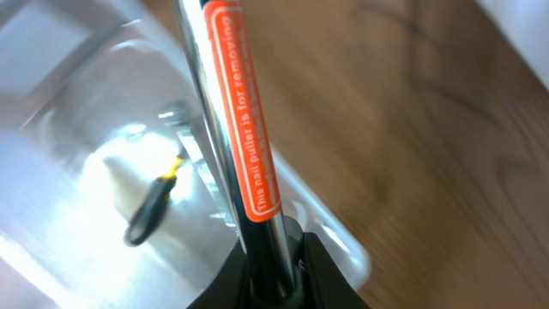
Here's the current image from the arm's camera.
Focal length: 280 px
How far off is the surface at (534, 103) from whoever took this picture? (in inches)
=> The surface at (534, 103) sits about 12 in away.
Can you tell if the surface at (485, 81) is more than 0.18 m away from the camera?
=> Yes
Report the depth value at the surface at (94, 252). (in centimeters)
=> Its depth is about 30 cm.
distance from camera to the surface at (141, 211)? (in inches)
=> Close to 11 in.
